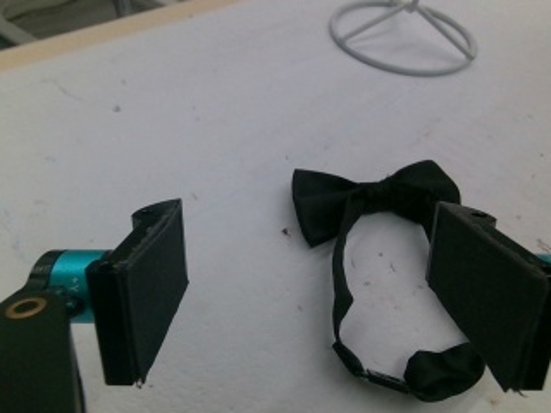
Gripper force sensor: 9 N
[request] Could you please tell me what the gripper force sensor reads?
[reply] The gripper force sensor reads 9 N.
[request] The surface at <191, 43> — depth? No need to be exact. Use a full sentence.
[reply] From where the picture was taken, the surface at <191, 43> is about 324 millimeters away.
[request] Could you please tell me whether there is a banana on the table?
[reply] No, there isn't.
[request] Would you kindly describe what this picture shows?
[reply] A black bow tie with its strap lies on a white surface between two dark gripper jaws, with a grey wire stand behind it.
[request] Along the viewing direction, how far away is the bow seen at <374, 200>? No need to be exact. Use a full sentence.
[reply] From where the picture was taken, the bow seen at <374, 200> is about 212 millimeters away.
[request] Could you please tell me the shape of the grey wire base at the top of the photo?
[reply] It is a round ring.
